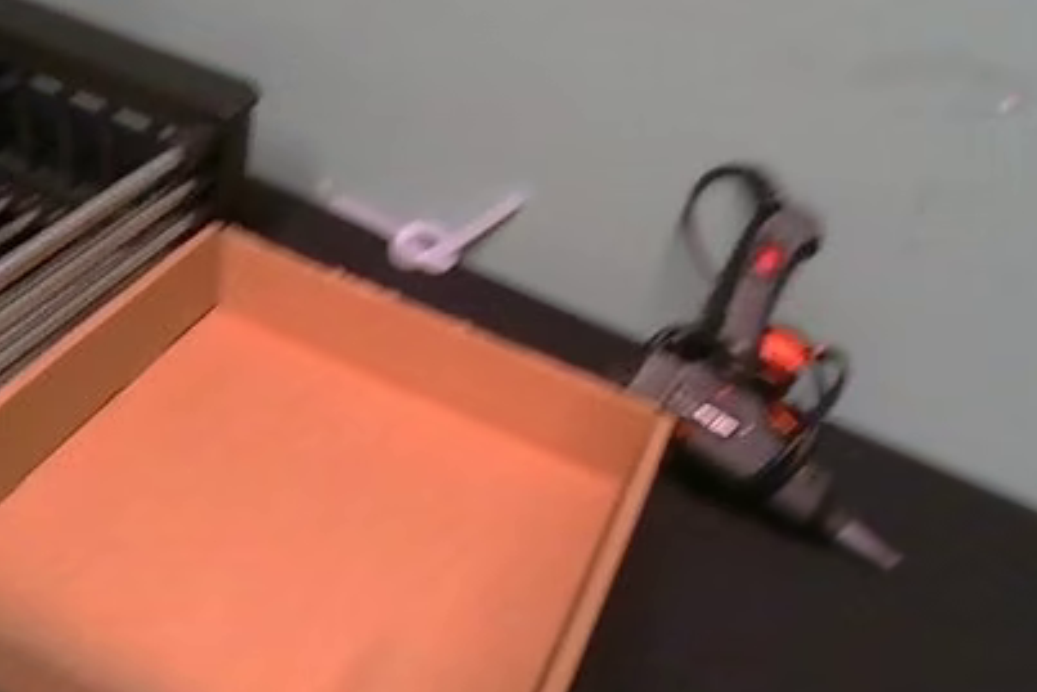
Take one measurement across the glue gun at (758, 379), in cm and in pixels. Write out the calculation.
Actual size ≈ 7.6 cm
Opposite edges: (660, 403), (845, 358)
Size in pixels = sqrt((845 - 660)^2 + (403 - 358)^2) = 190 px
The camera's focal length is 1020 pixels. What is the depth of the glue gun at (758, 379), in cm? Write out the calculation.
Depth = focal length * actual size / size in pixels = 1020 * 7.6 / 190 = 40.8 cm
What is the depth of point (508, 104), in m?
0.438
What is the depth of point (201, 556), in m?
0.342
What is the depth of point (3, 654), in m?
0.273
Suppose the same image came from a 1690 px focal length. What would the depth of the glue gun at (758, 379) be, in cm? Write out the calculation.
Depth = focal length * actual size / size in pixels = 1690 * 7.6 / 190 = 67.6 cm
